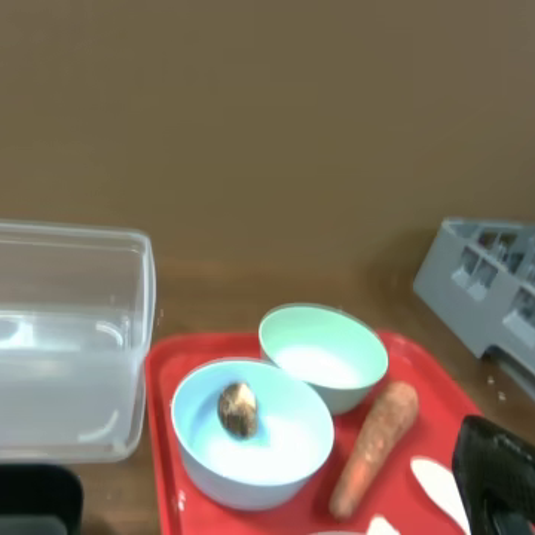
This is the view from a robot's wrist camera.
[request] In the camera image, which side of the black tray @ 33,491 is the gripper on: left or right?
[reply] Right
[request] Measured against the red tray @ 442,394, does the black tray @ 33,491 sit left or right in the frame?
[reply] Left
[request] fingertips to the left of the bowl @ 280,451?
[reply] Yes
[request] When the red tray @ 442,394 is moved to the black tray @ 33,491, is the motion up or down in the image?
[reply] Down
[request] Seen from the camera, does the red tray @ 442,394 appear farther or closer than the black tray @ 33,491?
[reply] Farther
